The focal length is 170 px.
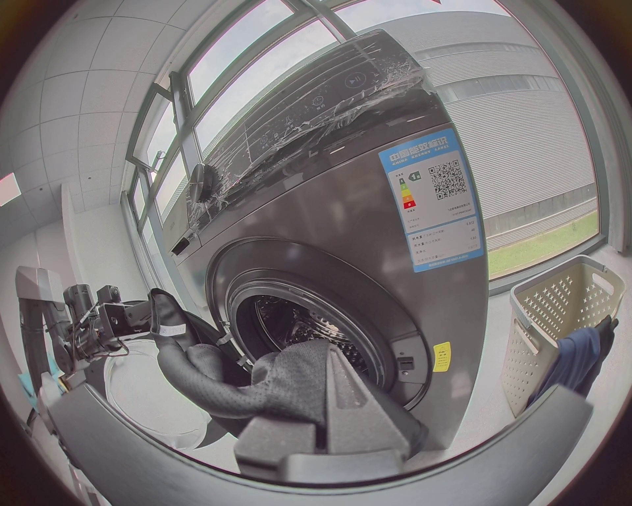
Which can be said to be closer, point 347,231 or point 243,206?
point 347,231

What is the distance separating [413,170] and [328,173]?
72 mm

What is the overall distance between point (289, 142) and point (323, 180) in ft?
0.160

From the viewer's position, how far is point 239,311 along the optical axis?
31.3cm

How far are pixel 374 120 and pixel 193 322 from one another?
0.467 metres

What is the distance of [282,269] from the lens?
0.222 m

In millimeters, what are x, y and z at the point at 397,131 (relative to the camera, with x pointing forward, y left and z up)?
(111, -64, 95)

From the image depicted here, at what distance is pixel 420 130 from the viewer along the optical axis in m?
0.103

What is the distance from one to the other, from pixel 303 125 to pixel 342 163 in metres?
0.050

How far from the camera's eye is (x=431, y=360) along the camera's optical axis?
0.525 feet

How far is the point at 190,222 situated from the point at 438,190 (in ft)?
1.133

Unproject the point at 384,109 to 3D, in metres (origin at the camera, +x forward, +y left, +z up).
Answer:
(0.106, -0.054, 0.113)

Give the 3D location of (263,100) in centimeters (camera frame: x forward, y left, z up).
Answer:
(14.9, 6.0, 17.2)

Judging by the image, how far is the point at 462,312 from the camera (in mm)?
131

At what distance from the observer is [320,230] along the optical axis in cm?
16.9

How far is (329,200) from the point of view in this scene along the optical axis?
0.154m

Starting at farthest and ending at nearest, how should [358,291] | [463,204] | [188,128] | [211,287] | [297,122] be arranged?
[188,128] → [211,287] → [358,291] → [297,122] → [463,204]

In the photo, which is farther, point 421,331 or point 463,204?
point 421,331

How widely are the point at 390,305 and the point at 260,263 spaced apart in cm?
17.6

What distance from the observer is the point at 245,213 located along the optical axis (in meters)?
0.201

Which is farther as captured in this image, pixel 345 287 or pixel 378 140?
pixel 345 287

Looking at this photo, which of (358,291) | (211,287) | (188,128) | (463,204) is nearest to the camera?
(463,204)

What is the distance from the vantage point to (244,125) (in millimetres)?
167
